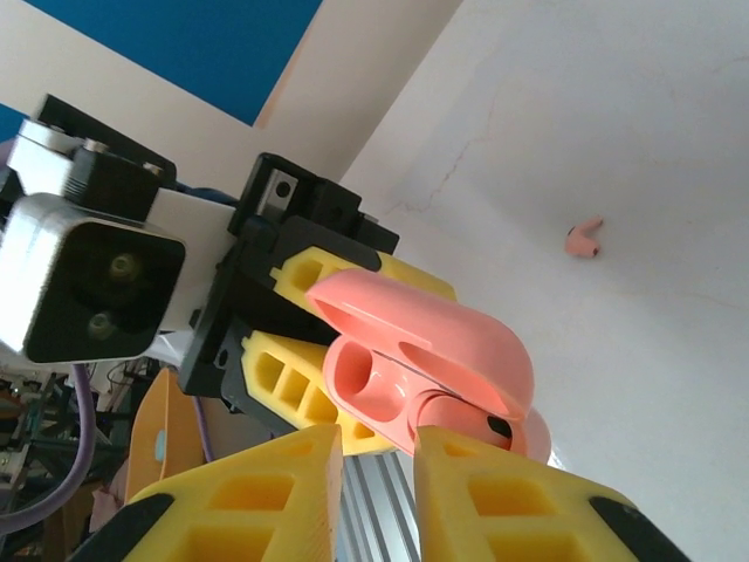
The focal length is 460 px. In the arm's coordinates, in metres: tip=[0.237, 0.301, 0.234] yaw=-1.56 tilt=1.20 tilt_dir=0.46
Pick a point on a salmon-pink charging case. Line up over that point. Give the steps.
Salmon-pink charging case: pixel (414, 360)
Where the gripper would land: (723, 507)
Error right in the picture ≈ 0.005 m (measured parallel to the ground, though from here the point appears left of the landing spot)
Error up in the picture ≈ 0.018 m
Picture right, in the arm's axes = (cos(yaw), sin(yaw)) = (cos(-1.56), sin(-1.56)) = (0.011, -1.000)
Picture up, in the arm's axes = (-sin(yaw), cos(yaw)) = (1.000, 0.011)
Move = error right · picture right + error up · picture up = 0.005 · (0.011, -1.000) + 0.018 · (1.000, 0.011) = (0.018, -0.005) m
Goal = tip + move = (0.237, 0.301) + (0.018, -0.005) = (0.255, 0.296) m
Length of the move = √(0.018² + (-0.005)²) = 0.019 m
Lined up to begin with (within 0.02 m)? 0.019 < 0.02, so yes
